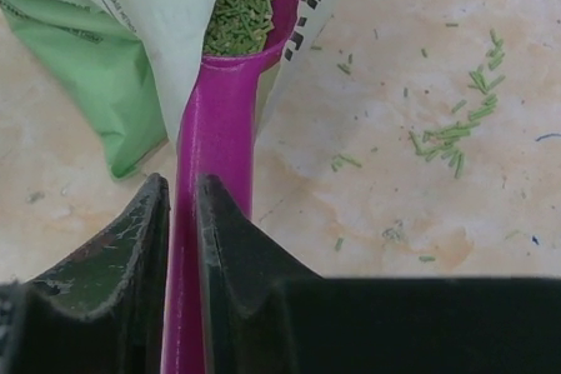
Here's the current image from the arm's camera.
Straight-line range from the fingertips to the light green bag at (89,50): 14 cm.
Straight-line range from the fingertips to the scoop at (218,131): 2 cm.
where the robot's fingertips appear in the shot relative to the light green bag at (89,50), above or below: Below.
